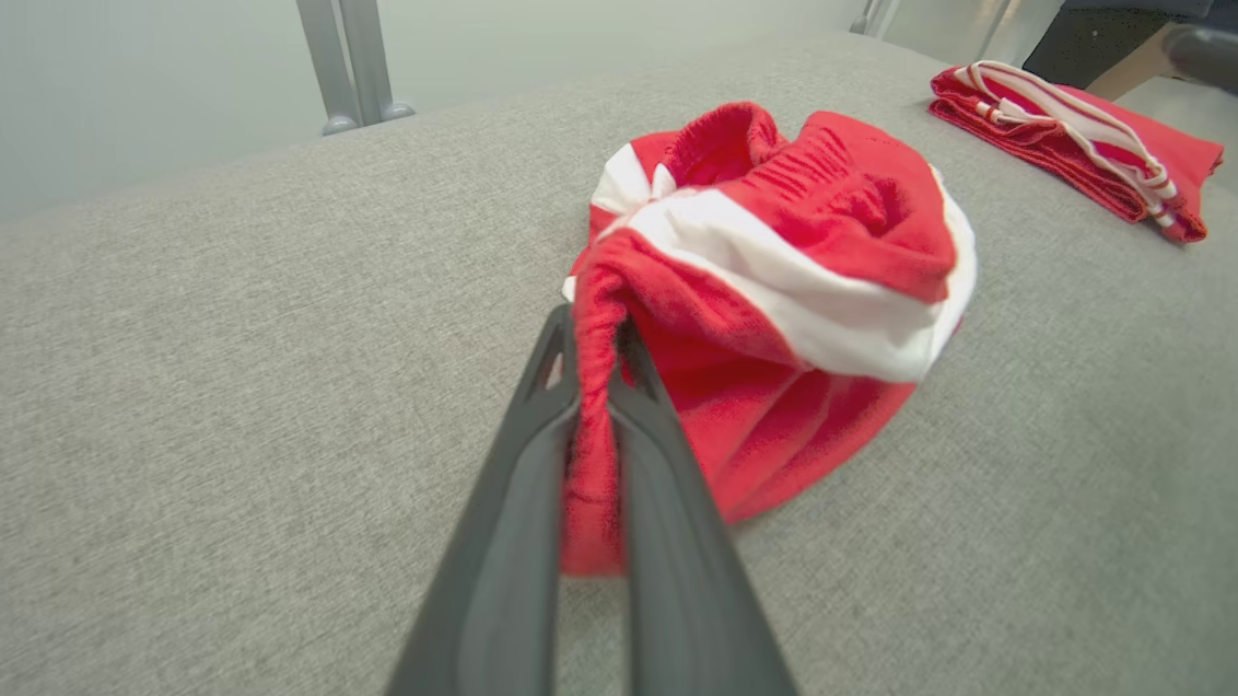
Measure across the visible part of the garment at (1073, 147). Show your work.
Real size ≈ 5.6 cm
Edges: (1061, 178), (1093, 96)
Size in pixels = √((1093 − 1061)² + (178 − 96)²) = 88 px
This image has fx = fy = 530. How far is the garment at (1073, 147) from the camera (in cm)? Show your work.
Depth = focal length × real size / size in pixels = 530 × 5.6 / 88 = 33.7 cm
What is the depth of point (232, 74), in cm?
52.9
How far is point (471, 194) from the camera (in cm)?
27.8
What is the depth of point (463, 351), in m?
0.202
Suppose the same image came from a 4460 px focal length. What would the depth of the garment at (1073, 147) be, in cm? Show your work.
Depth = focal length × real size / size in pixels = 4460 × 5.6 / 88 = 283.8 cm
